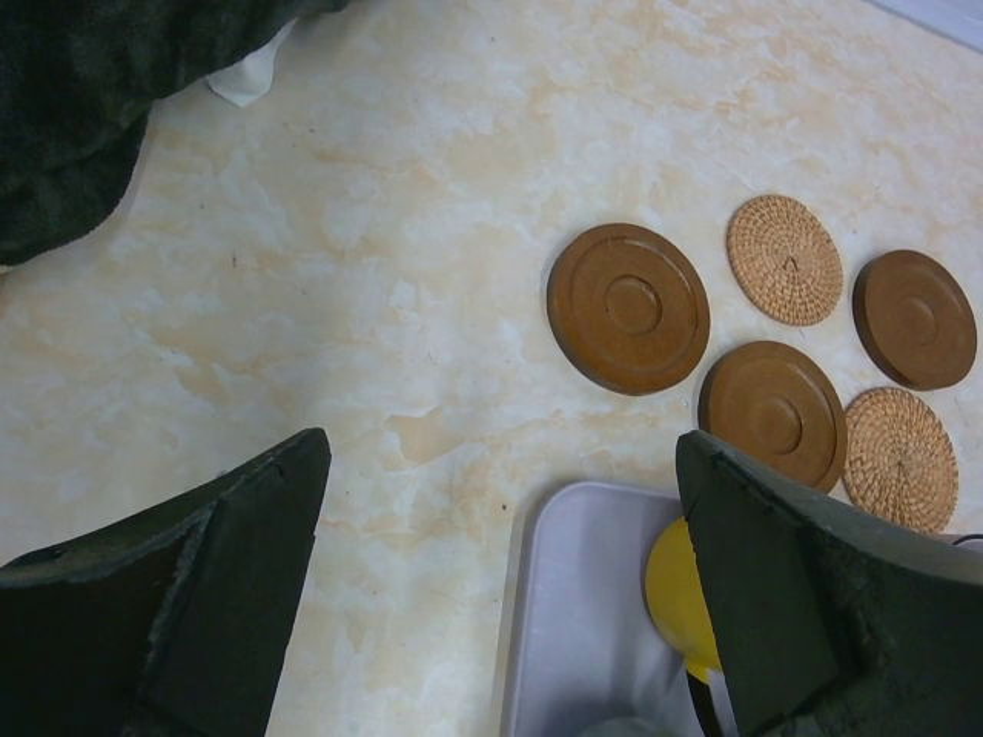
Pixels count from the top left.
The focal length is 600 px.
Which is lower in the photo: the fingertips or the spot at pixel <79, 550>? The spot at pixel <79, 550> is lower in the photo.
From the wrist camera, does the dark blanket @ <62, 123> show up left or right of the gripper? Left.
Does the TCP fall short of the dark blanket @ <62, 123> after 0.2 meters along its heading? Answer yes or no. No
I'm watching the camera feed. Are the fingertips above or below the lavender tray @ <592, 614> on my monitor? In the 2D image, the fingertips are above the lavender tray @ <592, 614>.
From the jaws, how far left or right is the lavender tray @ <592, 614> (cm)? 4.9 centimeters to the right, approximately.
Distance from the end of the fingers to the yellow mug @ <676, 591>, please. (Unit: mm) About 200 millimeters from the yellow mug @ <676, 591>.
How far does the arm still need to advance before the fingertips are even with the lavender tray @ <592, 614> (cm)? 2.6 centimeters along the approach axis.
